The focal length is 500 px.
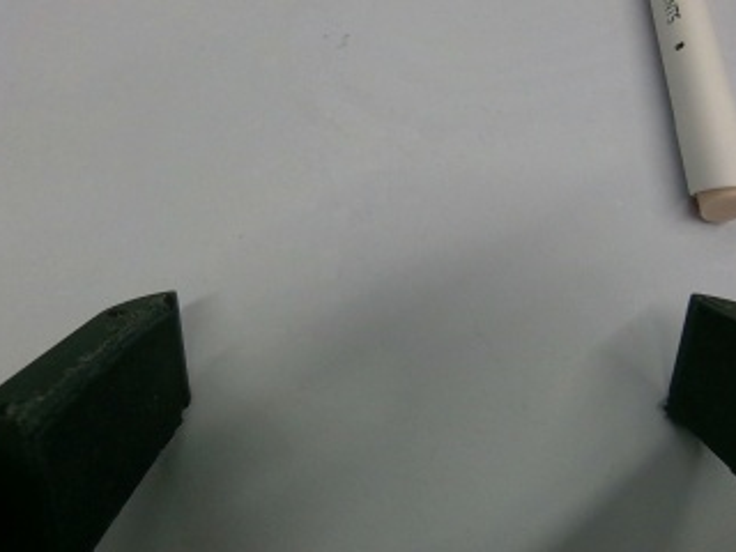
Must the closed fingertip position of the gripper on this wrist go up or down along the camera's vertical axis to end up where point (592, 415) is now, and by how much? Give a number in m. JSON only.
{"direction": "down", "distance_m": 0.020}

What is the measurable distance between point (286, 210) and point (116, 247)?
41 mm

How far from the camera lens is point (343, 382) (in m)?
0.103

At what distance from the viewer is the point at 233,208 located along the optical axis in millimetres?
123

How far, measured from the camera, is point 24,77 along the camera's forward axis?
0.147m

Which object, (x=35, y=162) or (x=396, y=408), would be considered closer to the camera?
(x=396, y=408)

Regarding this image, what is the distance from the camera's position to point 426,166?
0.126 meters

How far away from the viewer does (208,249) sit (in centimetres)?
11.8

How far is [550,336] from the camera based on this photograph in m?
0.105

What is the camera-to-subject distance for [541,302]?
109 millimetres

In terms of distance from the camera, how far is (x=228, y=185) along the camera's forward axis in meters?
0.126

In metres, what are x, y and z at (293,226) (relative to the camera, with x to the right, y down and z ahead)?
(-0.018, -0.012, 0.120)

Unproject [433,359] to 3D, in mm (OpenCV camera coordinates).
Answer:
(14, 18, 104)

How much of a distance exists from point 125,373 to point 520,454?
0.071m

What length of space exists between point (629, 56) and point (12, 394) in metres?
0.161

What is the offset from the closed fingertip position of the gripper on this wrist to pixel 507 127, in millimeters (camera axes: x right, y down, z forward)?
(23, -47, 17)

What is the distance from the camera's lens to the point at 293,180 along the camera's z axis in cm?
12.6

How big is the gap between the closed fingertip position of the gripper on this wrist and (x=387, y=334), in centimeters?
1.2

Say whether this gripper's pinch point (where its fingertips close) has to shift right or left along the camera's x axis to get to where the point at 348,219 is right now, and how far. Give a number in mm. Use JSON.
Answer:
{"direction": "left", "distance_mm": 18}

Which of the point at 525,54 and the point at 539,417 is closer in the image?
the point at 539,417

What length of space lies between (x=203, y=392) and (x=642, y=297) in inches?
3.79

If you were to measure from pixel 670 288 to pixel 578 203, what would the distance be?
0.093ft

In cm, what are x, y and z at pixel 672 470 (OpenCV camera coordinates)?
(5.8, 3.7, 9.2)

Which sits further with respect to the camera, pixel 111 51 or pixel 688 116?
pixel 111 51

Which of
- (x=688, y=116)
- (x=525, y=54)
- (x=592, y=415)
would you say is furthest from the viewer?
(x=525, y=54)

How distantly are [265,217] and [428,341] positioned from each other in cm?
4.9

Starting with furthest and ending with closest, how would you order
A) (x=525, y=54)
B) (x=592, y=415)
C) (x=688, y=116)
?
1. (x=525, y=54)
2. (x=688, y=116)
3. (x=592, y=415)
